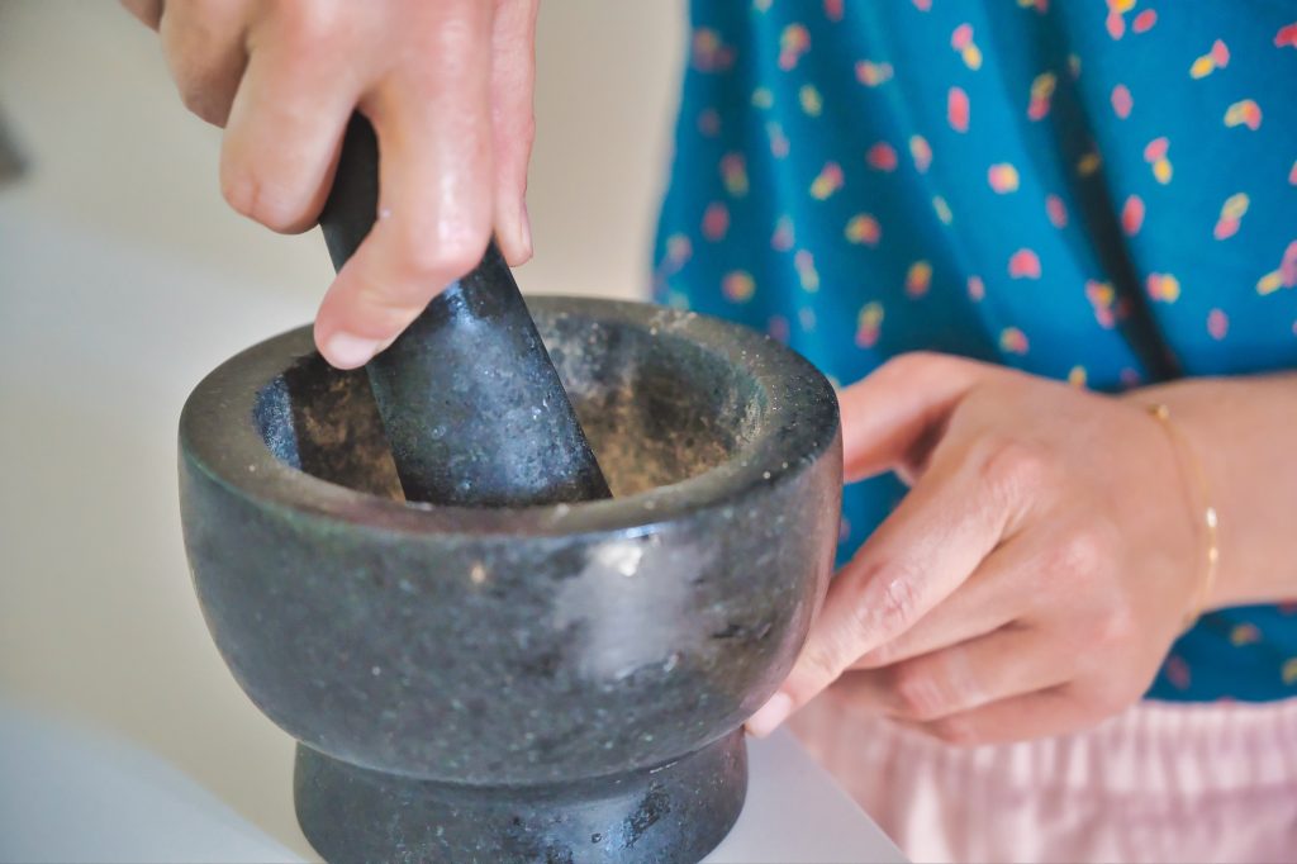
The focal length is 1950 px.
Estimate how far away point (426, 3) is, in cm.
37.7
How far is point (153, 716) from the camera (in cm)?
48.2
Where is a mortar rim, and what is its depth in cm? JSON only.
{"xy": [584, 518], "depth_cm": 37.9}
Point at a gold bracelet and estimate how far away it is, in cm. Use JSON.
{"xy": [1205, 511], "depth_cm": 54.8}
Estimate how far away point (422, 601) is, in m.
0.373
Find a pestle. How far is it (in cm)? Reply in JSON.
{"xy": [465, 375], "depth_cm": 42.9}
